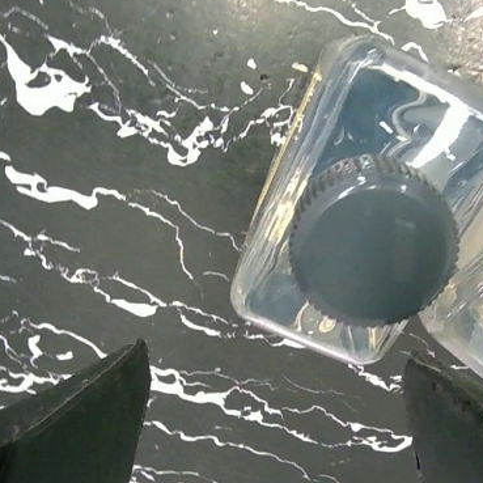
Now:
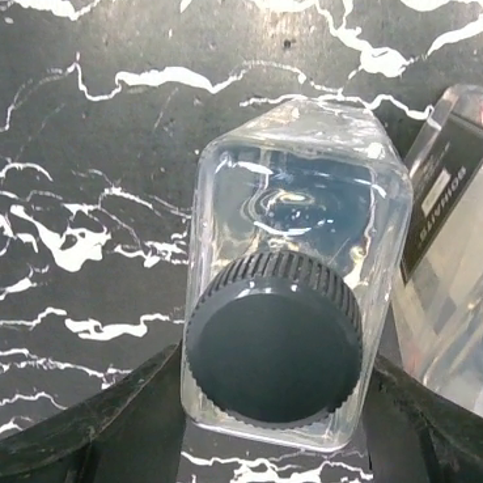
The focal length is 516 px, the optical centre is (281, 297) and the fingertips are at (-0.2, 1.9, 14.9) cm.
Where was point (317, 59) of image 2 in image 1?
out of view
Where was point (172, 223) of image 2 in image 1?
[162, 98]
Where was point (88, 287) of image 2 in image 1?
[45, 138]
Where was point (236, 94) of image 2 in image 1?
out of view
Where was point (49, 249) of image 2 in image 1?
[13, 80]
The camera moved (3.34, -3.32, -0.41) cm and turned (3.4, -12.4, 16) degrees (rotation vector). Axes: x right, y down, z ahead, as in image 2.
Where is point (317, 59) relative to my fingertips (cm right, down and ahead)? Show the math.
Same point in image 1: out of view, so can't triangulate
Estimated depth ≈ 23.8 cm
Right of the camera = (x − centre x) × depth / focal length = (317 − 281) × 23.8 / 516 = 1.7 cm
Down from the camera = (y − centre y) × depth / focal length = (59 − 297) × 23.8 / 516 = -11.0 cm
From the fingertips = (right, down, depth) − fingertips = (1.7, -11.0, 23.8) − (-0.2, 1.9, 14.9) = (1.9, -12.9, 8.9) cm
Between the fingers? no
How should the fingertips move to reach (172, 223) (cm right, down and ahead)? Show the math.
Same point in image 1: (162, 98)
Lens distortion: small
Without the rotation = (162, 98) rotated by (-3.4, 12.4, -16) degrees = (232, 161)
Parallax in y = 161 − 223 = -62 px
Pixels from centre = 161 − 297 = -136 px
Depth = (focal length × move down − pixels from centre × move ahead) / parallax = (516 × (-3.32) − (-136) × (-0.41)) / (-62) = (-1713.12 − 55.76) / (-62) = -1768.88 / (-62) = 28.5 cm
Right of the camera = (x − centre x) × depth / focal length = (172 − 281) × 28.5 / 516 = -6.0 cm
Down from the camera = (y − centre y) × depth / focal length = (223 − 297) × 28.5 / 516 = -4.1 cm
From the fingertips = (right, down, depth) − fingertips = (-6.0, -4.1, 28.5) − (-0.2, 1.9, 14.9) = (-5.8, -6.0, 13.6) cm
Between the fingers? no
